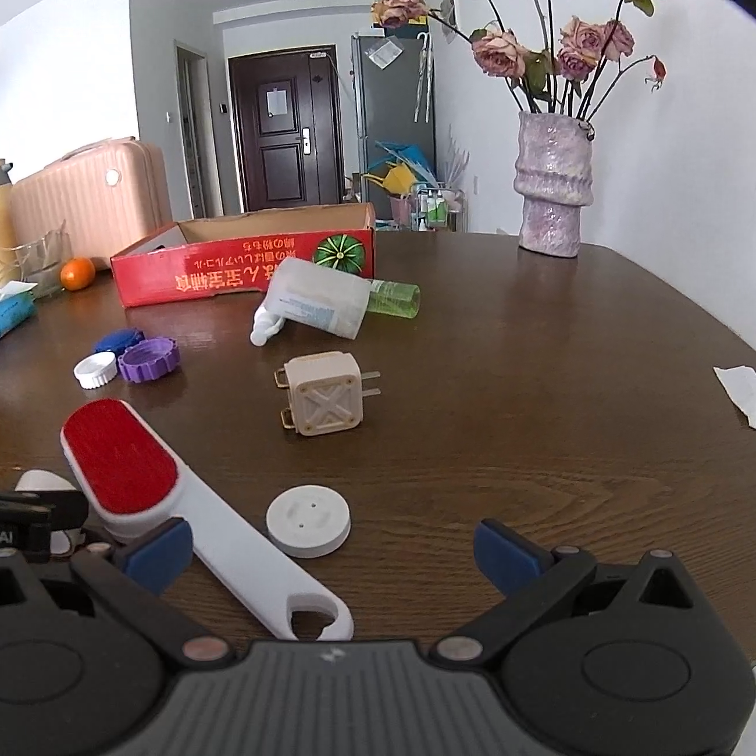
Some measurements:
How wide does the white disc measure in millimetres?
~41 mm
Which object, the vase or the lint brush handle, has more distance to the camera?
the vase
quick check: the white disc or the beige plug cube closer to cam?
the white disc
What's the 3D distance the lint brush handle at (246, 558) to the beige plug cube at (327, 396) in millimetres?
~116 mm
